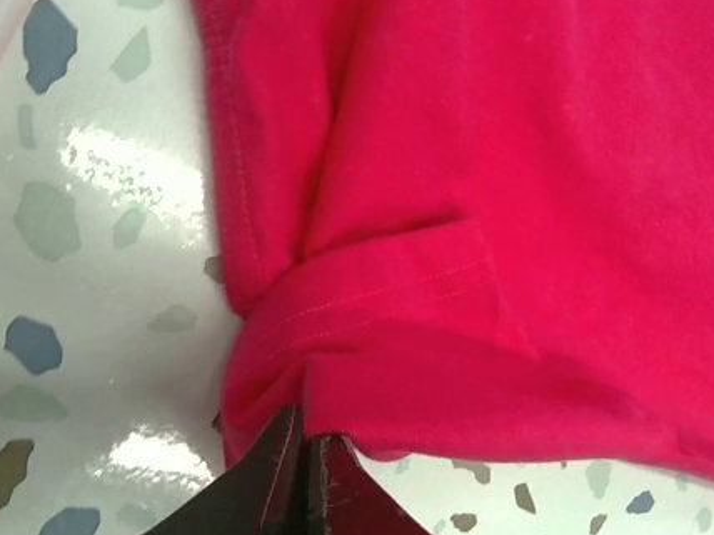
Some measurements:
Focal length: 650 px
The depth of the spot at pixel (34, 362) is six inches.
The distance between the lens and the spot at pixel (177, 377) is seven inches.
In camera coordinates, the red t-shirt at (551, 160) has a depth of nine inches.
Between the speckled worktop at (34, 227) and the spot at pixel (559, 347), the greater distance from the camera belongs to the spot at pixel (559, 347).
The segment joining the speckled worktop at (34, 227) and the red t-shirt at (551, 160) has a length of seven inches.
From the lens, the spot at pixel (252, 152) is about seven inches away.
The spot at pixel (19, 27) has a depth from the camera of six inches.
